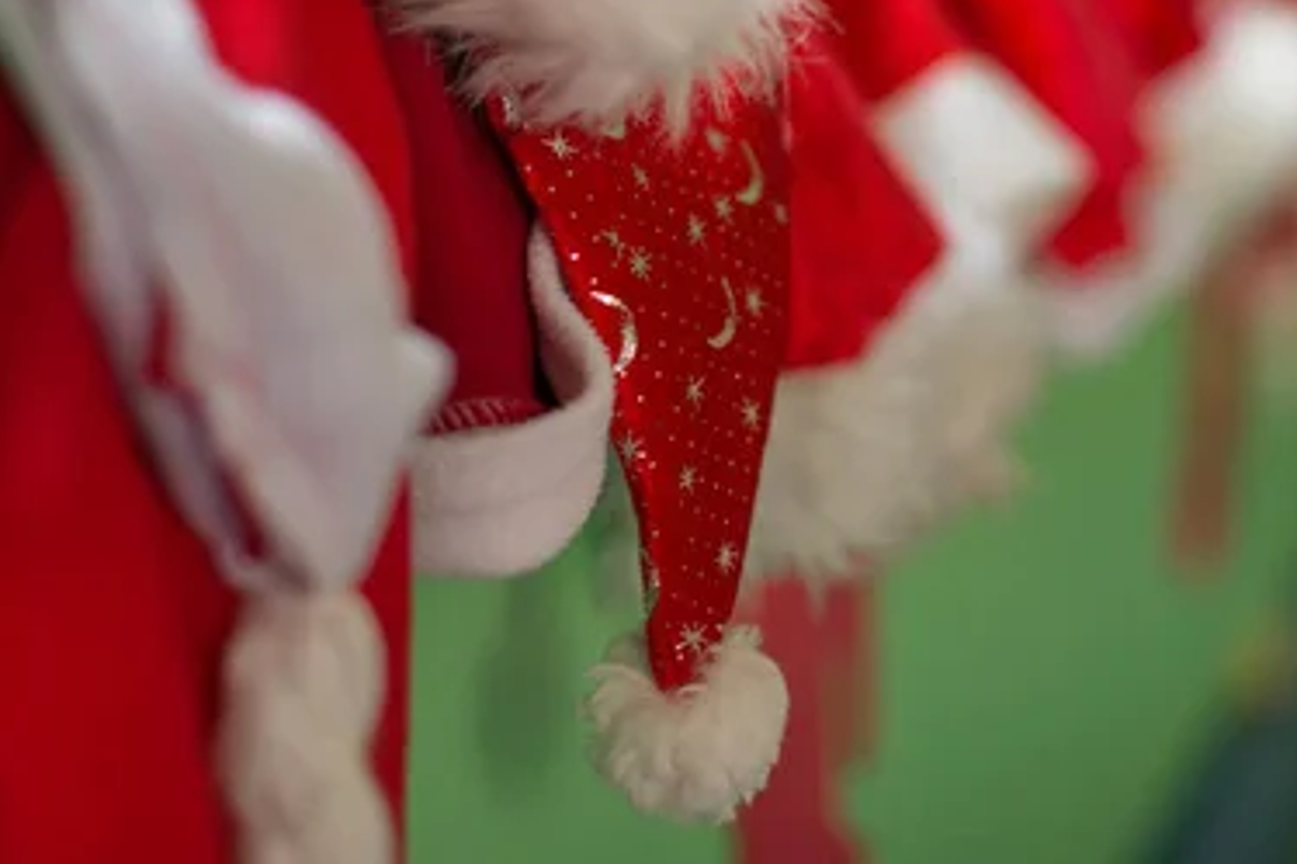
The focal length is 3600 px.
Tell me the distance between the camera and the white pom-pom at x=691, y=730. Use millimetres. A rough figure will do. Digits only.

1093

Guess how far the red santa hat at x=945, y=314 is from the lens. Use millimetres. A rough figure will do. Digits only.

1308

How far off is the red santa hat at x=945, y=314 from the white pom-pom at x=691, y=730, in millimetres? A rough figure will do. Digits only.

259

